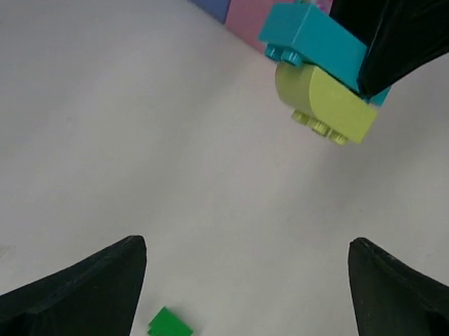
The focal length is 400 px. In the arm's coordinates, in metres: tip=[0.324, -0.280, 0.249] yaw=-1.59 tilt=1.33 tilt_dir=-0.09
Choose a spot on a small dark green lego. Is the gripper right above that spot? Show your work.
Small dark green lego: at (167, 327)
Spot straight below the gripper: (185, 320)
Error right in the picture ≈ -0.013 m
Error up in the picture ≈ -0.005 m
Picture right, in the arm's axes = (cos(yaw), sin(yaw)) = (cos(-1.59), sin(-1.59)) = (-0.019, -1.000)
Picture up, in the arm's axes = (-sin(yaw), cos(yaw)) = (1.000, -0.019)
Move = error right × picture right + error up × picture up = -0.013 × (-0.019, -1.000) + (-0.005) × (1.000, -0.019) = (-0.005, 0.013) m
New position = tip + move = (0.324, -0.280) + (-0.005, 0.013) = (0.319, -0.267) m
Distance to move = √((-0.005)² + 0.013²) = 0.014 m
Lined up (within 0.02 m)? 0.014 < 0.02, so yes
